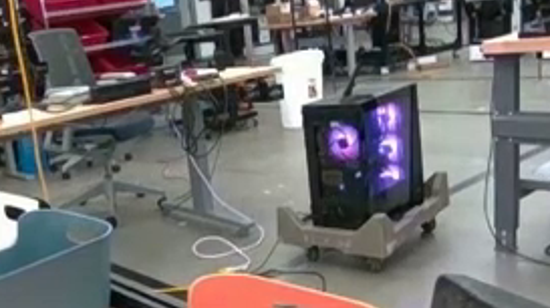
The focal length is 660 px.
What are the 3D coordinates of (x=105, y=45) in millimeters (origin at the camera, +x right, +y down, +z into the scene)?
(-879, -569, 3322)

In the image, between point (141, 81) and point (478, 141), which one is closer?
point (141, 81)

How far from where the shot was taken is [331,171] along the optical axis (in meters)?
2.708

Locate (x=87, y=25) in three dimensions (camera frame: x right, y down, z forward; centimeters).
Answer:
(-99.1, -68.8, 337.5)

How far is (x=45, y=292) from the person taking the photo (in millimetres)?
494

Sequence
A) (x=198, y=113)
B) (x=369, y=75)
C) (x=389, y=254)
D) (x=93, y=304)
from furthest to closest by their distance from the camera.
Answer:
1. (x=369, y=75)
2. (x=198, y=113)
3. (x=389, y=254)
4. (x=93, y=304)

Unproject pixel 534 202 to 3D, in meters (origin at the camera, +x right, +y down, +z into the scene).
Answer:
(1.080, 0.214, 3.069)

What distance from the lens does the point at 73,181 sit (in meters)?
3.782

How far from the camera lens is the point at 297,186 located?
3.516 meters

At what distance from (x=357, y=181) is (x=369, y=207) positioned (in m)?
0.112

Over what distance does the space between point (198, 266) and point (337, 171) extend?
0.671 meters

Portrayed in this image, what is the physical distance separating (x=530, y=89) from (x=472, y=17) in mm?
2046

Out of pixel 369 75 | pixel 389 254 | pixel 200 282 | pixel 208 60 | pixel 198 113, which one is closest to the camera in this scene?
pixel 200 282

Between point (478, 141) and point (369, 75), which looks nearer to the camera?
point (478, 141)

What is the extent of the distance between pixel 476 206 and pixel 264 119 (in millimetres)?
2200

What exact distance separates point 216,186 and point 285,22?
1.726 metres

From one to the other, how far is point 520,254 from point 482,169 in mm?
923

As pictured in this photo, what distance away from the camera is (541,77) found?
315.9 centimetres

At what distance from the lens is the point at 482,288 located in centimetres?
10.3

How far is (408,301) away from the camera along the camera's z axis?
7.355ft

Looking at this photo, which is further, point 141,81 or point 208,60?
point 208,60

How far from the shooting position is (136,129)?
4.108 metres

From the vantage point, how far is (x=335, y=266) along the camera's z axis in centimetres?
257.2
